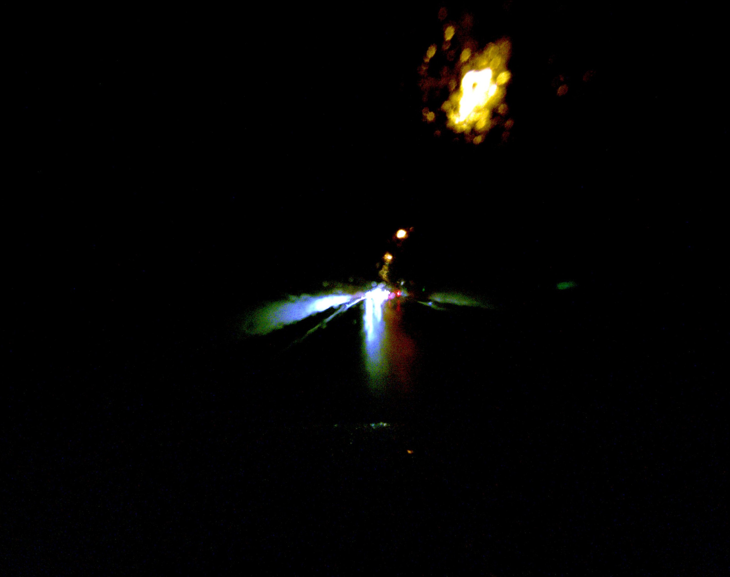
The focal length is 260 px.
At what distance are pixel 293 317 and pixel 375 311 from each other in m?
8.13

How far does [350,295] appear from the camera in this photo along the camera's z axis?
39339 millimetres

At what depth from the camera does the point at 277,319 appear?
380 inches

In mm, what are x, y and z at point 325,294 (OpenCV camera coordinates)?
(-3227, 269, 20476)

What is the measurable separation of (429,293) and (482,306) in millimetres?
14730

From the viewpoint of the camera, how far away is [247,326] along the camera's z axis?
7.31 m

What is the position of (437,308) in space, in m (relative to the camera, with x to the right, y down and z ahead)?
(5.50, 1.31, 19.74)

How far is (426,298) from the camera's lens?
103 ft

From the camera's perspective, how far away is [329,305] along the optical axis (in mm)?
21368

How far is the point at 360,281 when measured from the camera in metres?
57.6

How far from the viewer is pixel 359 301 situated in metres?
36.4

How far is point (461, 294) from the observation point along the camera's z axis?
19209 mm

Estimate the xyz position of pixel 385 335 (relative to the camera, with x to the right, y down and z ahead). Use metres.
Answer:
(0.67, 1.58, 9.14)

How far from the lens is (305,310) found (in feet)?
44.7
